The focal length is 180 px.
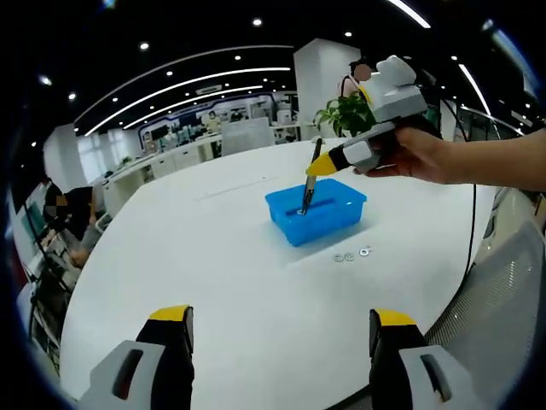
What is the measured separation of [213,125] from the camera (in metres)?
4.252

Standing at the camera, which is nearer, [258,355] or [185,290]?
[258,355]

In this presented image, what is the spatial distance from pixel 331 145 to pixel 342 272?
921 millimetres

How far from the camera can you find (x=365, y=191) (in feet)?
1.488

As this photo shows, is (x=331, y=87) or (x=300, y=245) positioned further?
(x=331, y=87)

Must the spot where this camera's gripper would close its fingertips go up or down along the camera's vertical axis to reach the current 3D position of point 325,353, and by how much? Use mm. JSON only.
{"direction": "down", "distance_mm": 89}

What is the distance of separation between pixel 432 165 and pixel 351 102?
588mm

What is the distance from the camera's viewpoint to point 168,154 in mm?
2059

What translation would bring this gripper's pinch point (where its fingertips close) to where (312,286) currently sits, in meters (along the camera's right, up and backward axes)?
(0.039, -0.035, -0.121)

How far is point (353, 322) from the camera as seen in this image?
0.181 metres

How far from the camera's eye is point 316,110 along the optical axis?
2.526m

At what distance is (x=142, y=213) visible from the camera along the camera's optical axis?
51.6 centimetres

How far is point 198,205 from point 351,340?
500 mm

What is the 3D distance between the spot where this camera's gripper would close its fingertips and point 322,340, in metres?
0.105

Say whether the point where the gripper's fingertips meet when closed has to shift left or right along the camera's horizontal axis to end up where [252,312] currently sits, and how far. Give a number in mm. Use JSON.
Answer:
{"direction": "left", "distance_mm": 43}

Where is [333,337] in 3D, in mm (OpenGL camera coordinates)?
(60, -136, -169)

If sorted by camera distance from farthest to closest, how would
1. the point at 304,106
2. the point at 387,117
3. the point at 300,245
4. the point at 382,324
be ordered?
the point at 304,106, the point at 300,245, the point at 387,117, the point at 382,324

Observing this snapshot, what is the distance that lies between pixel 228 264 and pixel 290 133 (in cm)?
408.0

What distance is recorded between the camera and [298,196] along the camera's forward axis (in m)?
0.389

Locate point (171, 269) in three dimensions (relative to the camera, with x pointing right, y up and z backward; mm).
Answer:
(-209, -95, -286)

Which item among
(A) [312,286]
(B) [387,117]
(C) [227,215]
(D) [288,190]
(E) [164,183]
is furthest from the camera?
(E) [164,183]

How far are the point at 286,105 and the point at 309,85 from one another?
2.488 metres

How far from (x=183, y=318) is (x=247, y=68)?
486.3 centimetres

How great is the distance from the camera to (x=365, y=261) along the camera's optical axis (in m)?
0.259

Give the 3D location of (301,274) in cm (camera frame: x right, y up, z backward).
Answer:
(2.9, -8.1, -25.7)

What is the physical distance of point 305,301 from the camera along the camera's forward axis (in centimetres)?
21.8

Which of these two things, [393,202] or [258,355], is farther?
[393,202]
